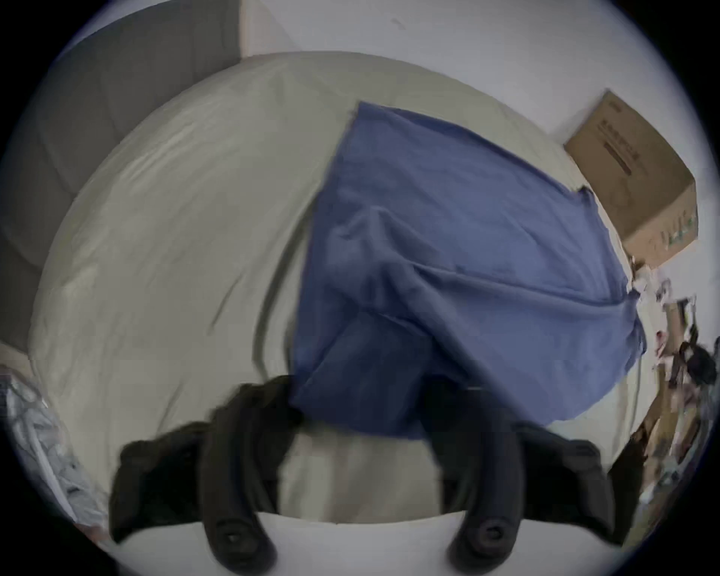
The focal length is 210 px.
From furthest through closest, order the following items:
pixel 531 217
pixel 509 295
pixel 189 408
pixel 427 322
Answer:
1. pixel 531 217
2. pixel 509 295
3. pixel 427 322
4. pixel 189 408

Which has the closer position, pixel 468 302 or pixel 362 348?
pixel 362 348

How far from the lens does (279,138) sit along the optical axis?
152 mm

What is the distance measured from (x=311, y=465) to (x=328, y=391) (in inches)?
1.69

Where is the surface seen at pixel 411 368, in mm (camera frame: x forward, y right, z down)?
(118, 30, 47)

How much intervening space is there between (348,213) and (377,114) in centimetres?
16.5

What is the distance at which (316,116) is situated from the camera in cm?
17.3

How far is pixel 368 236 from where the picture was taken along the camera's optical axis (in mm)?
141

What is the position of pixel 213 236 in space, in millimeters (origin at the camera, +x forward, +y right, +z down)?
(110, -91, -32)

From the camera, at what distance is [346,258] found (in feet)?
0.440

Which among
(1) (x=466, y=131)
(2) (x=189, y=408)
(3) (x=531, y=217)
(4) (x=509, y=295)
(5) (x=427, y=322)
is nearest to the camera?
(2) (x=189, y=408)

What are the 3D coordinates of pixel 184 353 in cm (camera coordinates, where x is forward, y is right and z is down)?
(8.5, -9.4, 3.4)

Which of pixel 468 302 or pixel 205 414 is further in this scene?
pixel 468 302

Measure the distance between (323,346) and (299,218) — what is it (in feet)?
0.257

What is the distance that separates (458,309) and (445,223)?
7.7 centimetres

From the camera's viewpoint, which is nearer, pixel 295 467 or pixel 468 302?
pixel 295 467

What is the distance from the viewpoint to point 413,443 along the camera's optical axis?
4.15 inches

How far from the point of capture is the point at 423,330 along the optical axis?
126mm

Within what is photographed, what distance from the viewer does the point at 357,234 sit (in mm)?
143

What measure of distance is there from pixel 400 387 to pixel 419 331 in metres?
0.035

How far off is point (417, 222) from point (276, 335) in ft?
0.435

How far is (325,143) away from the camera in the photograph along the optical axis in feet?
0.509

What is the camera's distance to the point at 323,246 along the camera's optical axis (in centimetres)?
12.0
